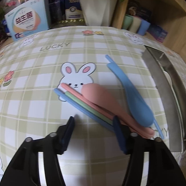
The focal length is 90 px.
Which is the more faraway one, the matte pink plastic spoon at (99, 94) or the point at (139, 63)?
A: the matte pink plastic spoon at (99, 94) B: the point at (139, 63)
B
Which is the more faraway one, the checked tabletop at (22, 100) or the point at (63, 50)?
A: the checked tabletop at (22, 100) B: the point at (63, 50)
B
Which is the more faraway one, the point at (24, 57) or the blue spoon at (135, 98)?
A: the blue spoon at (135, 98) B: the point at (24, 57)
B
